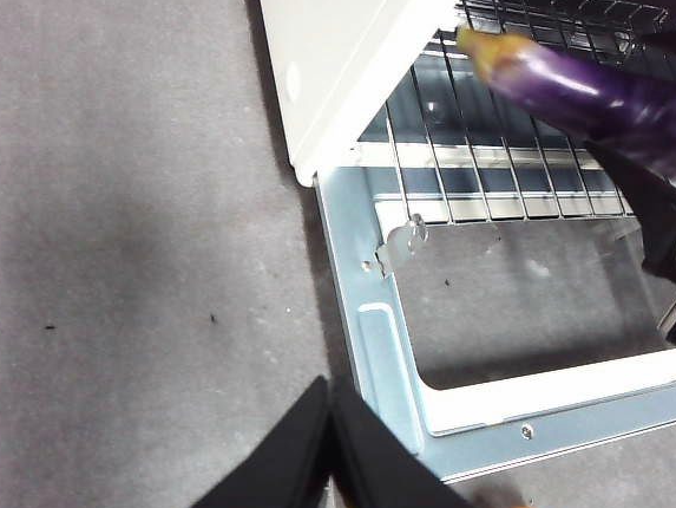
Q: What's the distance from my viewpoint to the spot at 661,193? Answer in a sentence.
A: In camera coordinates, the spot at 661,193 has a depth of 10.6 inches.
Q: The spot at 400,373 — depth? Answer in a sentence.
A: The distance between the camera and the spot at 400,373 comes out to 10.2 inches.
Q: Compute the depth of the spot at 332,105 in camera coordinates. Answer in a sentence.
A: The spot at 332,105 is at a depth of 9.6 inches.
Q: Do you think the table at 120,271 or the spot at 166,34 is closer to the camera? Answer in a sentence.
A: Between the table at 120,271 and the spot at 166,34, the one more in the foreground is the table at 120,271.
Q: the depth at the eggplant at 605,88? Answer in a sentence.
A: Looking through the camera, the eggplant at 605,88 is about 10.4 inches away.
